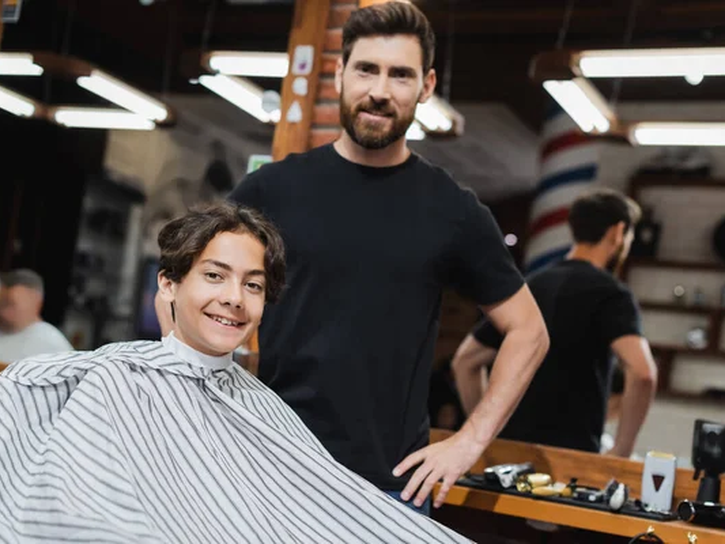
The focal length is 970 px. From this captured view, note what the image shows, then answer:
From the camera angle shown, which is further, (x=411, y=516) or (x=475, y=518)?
(x=475, y=518)

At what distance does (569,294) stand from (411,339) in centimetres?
124

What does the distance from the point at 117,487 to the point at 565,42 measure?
5.37 m

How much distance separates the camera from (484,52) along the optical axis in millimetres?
6920

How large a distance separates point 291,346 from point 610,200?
1620 mm

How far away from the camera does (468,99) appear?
312 inches

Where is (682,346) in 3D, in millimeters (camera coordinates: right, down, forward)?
(2265, 525, 6862)

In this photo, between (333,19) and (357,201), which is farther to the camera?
(333,19)

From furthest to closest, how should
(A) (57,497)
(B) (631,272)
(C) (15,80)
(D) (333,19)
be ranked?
1. (B) (631,272)
2. (C) (15,80)
3. (D) (333,19)
4. (A) (57,497)

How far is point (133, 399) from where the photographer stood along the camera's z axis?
6.16ft

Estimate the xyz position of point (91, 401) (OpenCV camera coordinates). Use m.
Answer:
(-0.51, 0.25, 1.83)

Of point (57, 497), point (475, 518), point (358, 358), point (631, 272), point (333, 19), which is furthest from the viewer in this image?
point (631, 272)

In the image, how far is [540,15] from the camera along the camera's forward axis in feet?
20.2

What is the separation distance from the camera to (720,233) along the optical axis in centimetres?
690

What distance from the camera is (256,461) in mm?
1922

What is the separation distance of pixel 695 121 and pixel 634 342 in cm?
223

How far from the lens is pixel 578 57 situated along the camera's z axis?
411cm

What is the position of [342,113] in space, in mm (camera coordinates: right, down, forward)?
(-45, -350, 2135)

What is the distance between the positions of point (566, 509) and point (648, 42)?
235 centimetres

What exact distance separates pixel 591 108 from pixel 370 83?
2.95m

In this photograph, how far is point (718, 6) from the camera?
5.69m

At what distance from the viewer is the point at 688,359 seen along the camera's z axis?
6.95 metres

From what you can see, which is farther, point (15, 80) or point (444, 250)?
point (15, 80)
